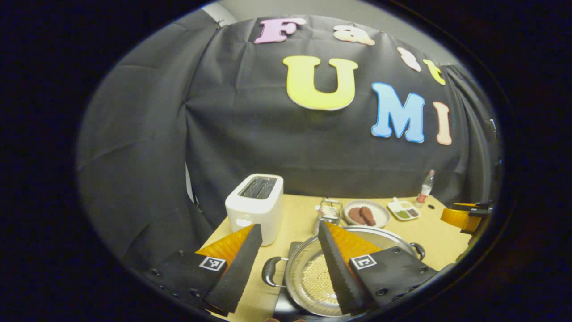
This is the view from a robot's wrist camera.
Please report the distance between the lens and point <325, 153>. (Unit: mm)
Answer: 640 millimetres
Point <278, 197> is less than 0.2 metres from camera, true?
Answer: No
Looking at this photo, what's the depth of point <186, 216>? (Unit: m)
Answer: 0.558 metres
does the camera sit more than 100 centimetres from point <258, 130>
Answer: No
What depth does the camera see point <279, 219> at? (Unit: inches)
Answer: 18.5 inches
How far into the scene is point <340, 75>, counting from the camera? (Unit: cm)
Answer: 51.5 centimetres
